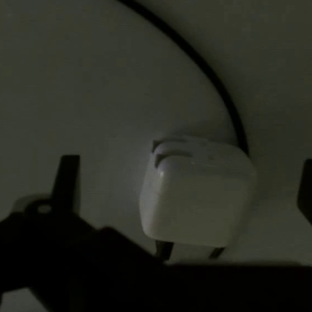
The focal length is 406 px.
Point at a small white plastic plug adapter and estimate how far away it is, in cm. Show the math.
Pixel: (199, 197)
Edge pixels: (184, 245), (211, 138)
Size in pixels = √((211 − 184)² + (245 − 138)²) = 110 px
Actual size ≈ 5.4 cm
Distance = focal length × actual size ÷ size in pixels = 406 × 5.4 ÷ 110 = 19.9 cm
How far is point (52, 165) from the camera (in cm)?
20.5
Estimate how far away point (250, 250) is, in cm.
23.7
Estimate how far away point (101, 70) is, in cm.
18.4
